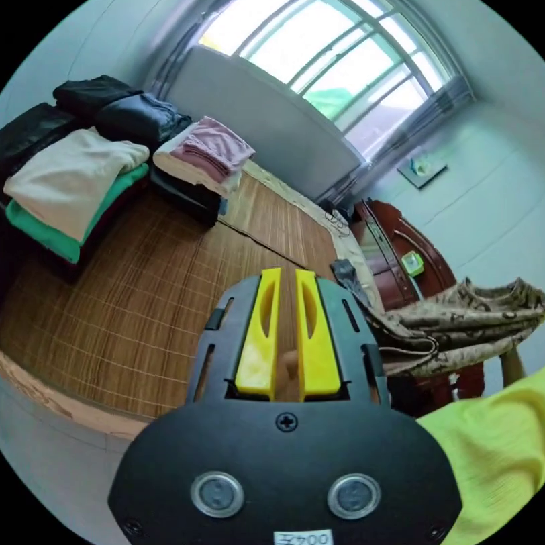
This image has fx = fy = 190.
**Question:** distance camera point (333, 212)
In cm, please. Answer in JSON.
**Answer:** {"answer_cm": 198.8}

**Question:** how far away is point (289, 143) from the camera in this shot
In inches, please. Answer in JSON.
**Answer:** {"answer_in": 75.2}

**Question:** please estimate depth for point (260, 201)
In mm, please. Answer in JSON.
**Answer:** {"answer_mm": 1159}

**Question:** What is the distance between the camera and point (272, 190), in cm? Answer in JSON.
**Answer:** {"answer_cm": 138.3}

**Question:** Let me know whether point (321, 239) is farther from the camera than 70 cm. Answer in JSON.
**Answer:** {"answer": true}

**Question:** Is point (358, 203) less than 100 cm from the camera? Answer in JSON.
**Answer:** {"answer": false}

